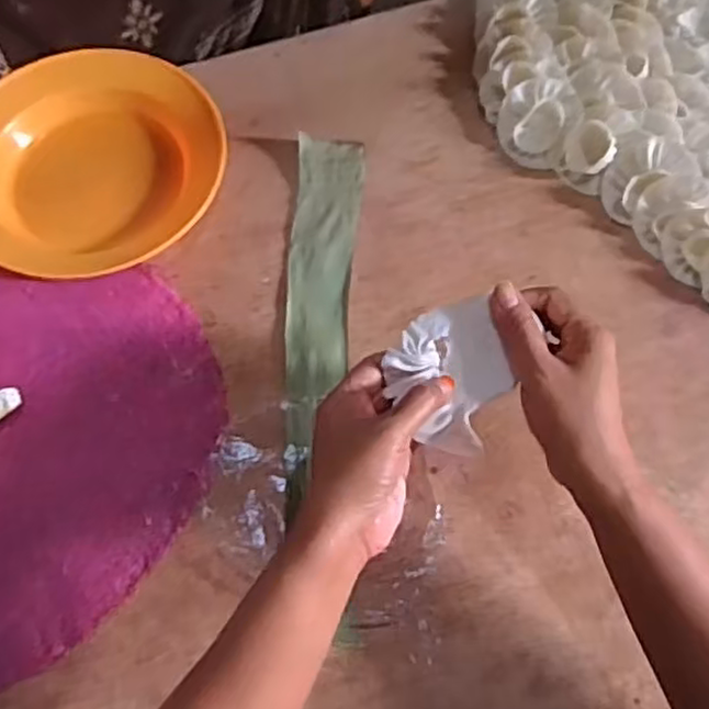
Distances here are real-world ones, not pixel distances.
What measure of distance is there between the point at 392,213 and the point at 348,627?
0.339m

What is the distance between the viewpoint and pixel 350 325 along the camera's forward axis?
2.007 feet

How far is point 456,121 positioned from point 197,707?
0.516 meters

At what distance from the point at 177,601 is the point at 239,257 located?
0.901ft

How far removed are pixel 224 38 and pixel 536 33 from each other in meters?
0.284

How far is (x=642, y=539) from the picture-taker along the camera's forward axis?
410 millimetres

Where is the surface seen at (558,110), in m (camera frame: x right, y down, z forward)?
(0.177, -0.206, 0.646)

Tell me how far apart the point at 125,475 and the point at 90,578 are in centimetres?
7.5

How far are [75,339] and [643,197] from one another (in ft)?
1.526

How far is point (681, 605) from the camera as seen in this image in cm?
40.6

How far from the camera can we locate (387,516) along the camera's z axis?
436mm

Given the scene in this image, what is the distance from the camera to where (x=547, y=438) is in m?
0.436

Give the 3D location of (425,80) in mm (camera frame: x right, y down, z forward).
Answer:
(68, -244, 695)

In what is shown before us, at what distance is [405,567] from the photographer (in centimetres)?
52.5

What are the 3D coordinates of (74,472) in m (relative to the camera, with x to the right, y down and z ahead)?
(-0.201, 0.088, 0.573)

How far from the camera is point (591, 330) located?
0.445 m

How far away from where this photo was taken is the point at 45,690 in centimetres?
51.1

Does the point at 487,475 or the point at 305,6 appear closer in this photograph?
the point at 487,475

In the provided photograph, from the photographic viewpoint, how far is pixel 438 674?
1.637 feet
